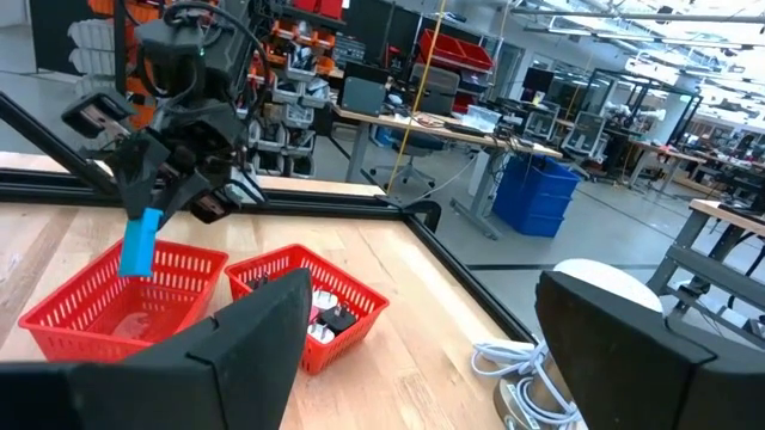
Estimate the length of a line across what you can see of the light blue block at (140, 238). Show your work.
Real size ≈ 6.1 cm
Endpoints: (134, 275), (146, 208)
Apparent size = sqrt((146 - 134)^2 + (275 - 208)^2) = 68 px
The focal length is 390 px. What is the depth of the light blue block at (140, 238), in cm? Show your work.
Depth = focal length * real size / apparent size = 390 * 6.1 / 68 = 35.0 cm
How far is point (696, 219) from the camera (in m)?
2.15
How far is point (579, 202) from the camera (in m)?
4.63
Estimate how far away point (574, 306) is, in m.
0.09
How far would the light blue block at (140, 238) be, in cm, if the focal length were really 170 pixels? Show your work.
Depth = focal length * real size / apparent size = 170 * 6.1 / 68 = 15.2 cm
